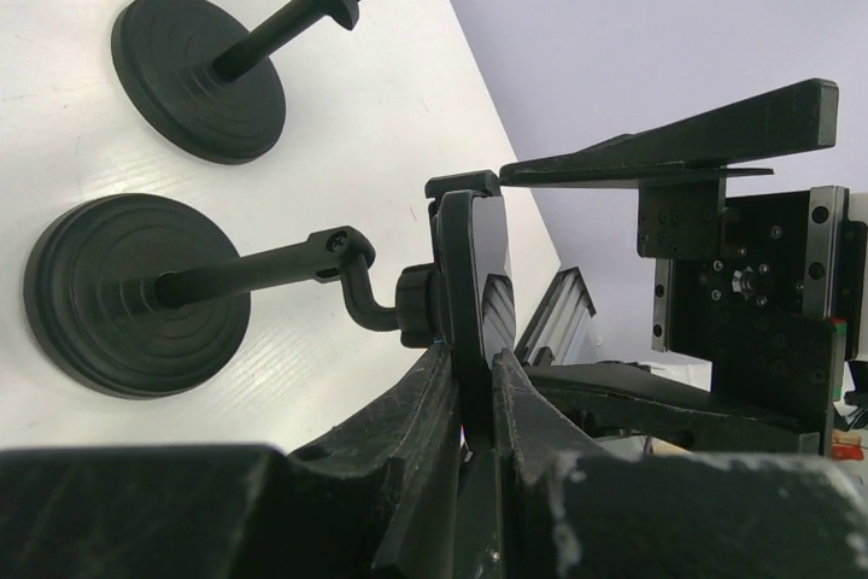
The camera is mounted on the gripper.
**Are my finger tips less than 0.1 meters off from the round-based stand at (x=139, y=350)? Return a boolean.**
False

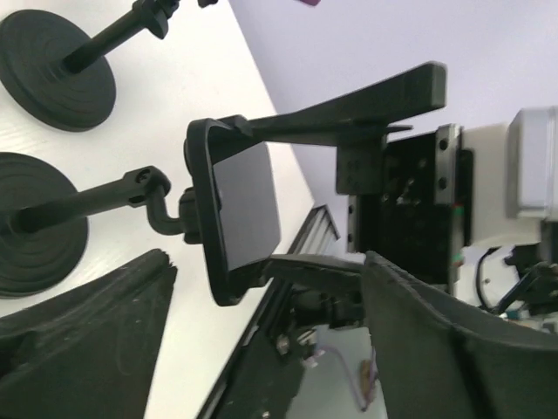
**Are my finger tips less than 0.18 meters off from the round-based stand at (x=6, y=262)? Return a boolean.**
False

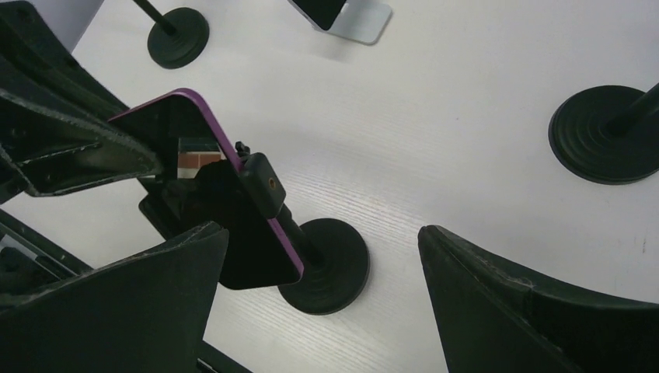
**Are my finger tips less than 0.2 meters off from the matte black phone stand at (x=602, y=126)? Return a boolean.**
False

